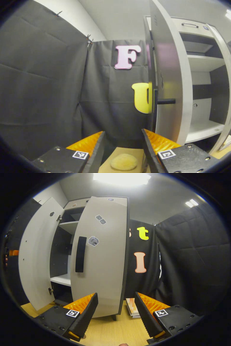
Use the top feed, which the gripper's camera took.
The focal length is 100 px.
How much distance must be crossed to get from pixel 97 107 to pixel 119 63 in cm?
54.7

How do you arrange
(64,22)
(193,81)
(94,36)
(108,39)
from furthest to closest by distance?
(108,39)
(94,36)
(64,22)
(193,81)

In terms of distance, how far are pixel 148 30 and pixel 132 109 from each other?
701mm

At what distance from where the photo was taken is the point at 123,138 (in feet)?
2.600

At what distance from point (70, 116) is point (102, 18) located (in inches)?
93.83

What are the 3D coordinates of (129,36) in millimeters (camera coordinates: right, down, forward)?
(373, -1659, 2387)

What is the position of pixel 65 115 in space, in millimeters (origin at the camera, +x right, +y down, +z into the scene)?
(-431, 282, 706)

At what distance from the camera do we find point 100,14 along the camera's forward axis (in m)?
1.607

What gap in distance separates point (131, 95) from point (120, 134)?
0.442 meters

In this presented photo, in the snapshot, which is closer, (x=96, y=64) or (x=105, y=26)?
(x=96, y=64)

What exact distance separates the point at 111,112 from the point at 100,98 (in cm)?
18.3

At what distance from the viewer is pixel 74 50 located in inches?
34.32

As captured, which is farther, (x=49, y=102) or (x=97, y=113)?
(x=97, y=113)

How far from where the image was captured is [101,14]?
1589mm

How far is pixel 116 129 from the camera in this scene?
2.665 feet

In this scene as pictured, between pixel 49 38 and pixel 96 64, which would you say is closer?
pixel 49 38

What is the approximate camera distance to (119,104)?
33.12 inches

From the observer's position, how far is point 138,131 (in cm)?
76.8

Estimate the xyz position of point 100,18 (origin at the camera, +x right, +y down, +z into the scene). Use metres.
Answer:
(-0.401, -1.880, 1.713)

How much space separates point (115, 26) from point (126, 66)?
1.906m

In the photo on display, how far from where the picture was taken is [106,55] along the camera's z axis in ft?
3.319

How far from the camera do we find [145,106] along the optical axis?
2.495 ft

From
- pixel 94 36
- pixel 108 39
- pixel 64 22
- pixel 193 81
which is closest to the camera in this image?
pixel 193 81
